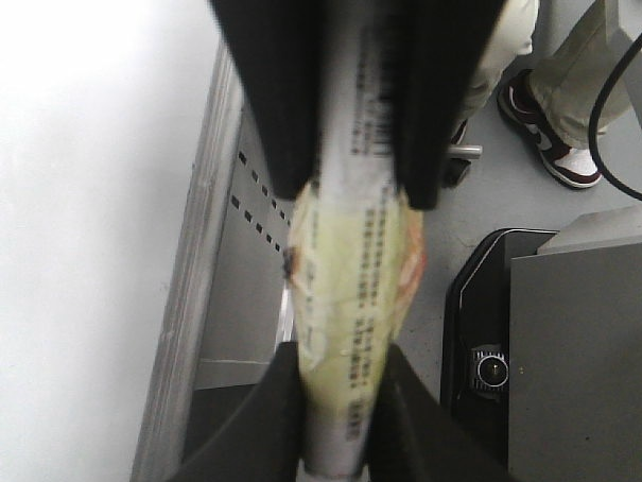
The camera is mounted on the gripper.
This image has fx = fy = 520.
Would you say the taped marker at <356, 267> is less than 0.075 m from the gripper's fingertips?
yes
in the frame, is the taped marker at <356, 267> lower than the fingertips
no
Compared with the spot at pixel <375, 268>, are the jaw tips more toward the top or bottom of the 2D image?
bottom
